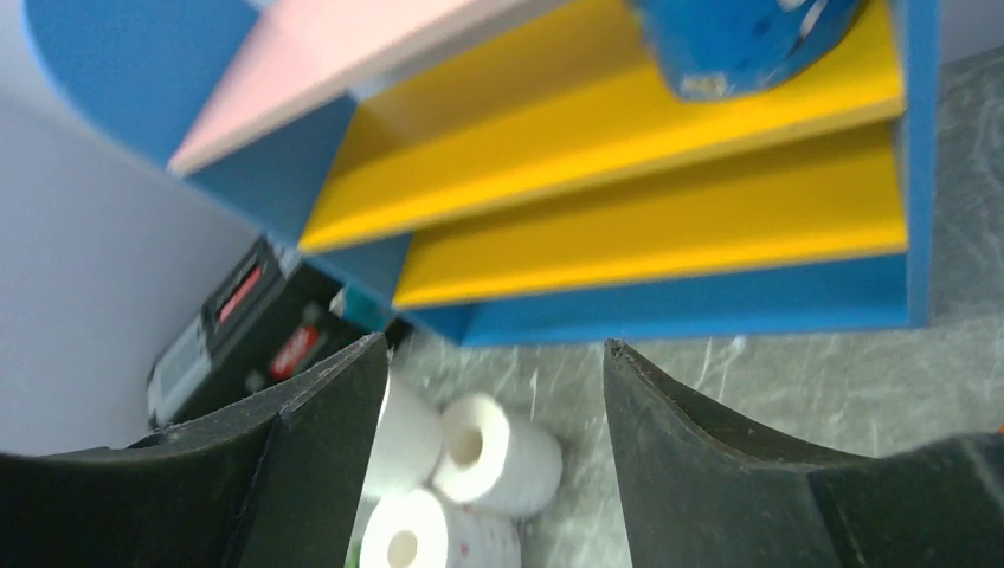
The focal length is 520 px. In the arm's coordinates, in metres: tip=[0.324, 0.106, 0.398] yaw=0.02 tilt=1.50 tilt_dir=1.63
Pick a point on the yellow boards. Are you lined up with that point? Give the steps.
Yellow boards: pixel (663, 226)
Going straight down, the gripper lands at: (644, 447)
Error right in the picture ≈ -0.001 m
Error up in the picture ≈ 0.222 m
Picture right, in the arm's axes = (cos(yaw), sin(yaw)) = (cos(0.02), sin(0.02)) = (1.000, 0.020)
Picture up, in the arm's axes = (-sin(yaw), cos(yaw)) = (-0.020, 1.000)
Move = error right · picture right + error up · picture up = -0.001 · (1.000, 0.020) + 0.222 · (-0.020, 1.000) = (-0.005, 0.222) m
New position = tip + move = (0.324, 0.106) + (-0.005, 0.222) = (0.319, 0.328) m
Length of the move = √((-0.005)² + 0.222²) = 0.222 m
Lined up (within 0.02 m)? 0.222 ≥ 0.02, so no
